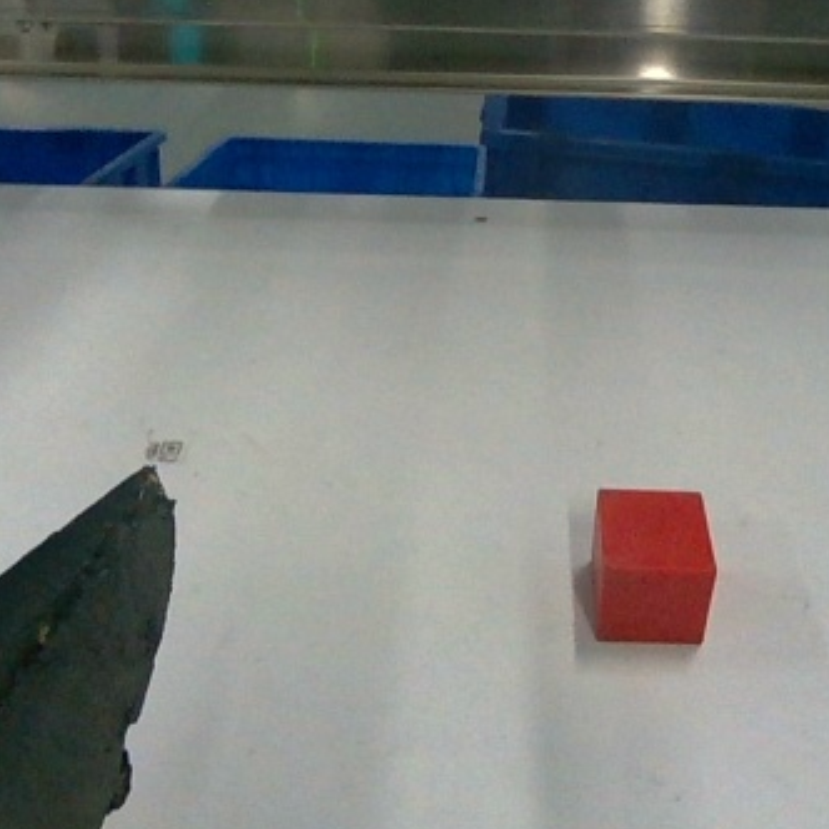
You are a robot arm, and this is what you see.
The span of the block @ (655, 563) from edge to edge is four centimetres.
